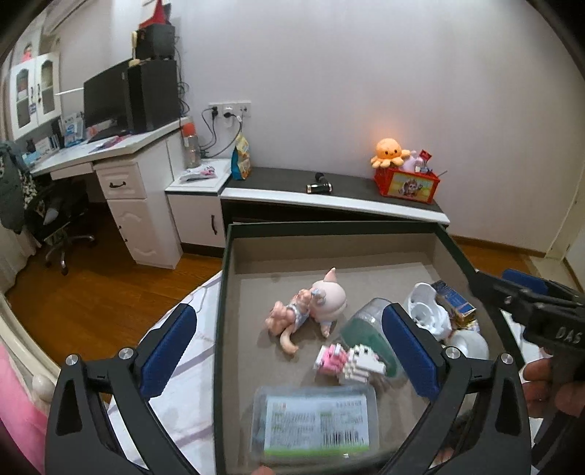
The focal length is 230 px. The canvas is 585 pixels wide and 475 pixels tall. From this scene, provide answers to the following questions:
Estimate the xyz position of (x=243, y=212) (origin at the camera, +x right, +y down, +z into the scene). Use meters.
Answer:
(-0.211, -0.132, 1.073)

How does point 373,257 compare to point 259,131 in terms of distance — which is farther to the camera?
point 259,131

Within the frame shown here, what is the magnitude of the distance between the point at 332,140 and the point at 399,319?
1213mm

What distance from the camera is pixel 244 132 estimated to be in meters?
1.15

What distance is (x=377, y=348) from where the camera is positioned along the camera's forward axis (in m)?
0.15

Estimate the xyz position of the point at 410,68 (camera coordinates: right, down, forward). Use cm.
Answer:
(65.5, -90.9, 79.1)

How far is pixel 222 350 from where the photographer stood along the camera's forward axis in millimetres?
146

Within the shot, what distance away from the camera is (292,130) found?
44.22 inches

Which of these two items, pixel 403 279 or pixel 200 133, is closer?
pixel 403 279

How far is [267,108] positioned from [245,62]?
0.30m

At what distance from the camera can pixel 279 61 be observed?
34.60 inches

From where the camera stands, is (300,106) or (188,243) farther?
(188,243)

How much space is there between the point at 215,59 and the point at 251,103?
0.34 meters

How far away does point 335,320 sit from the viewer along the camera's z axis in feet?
0.70

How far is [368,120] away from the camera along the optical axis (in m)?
1.03

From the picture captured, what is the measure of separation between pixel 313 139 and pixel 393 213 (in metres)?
0.58

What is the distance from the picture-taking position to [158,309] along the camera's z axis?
95.4 cm

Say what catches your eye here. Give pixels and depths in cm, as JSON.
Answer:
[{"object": "box", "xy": [224, 292], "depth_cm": 18.5}, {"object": "blurred labelled case", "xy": [314, 420], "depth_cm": 11.6}, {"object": "block toy", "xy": [347, 360], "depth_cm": 14.7}]
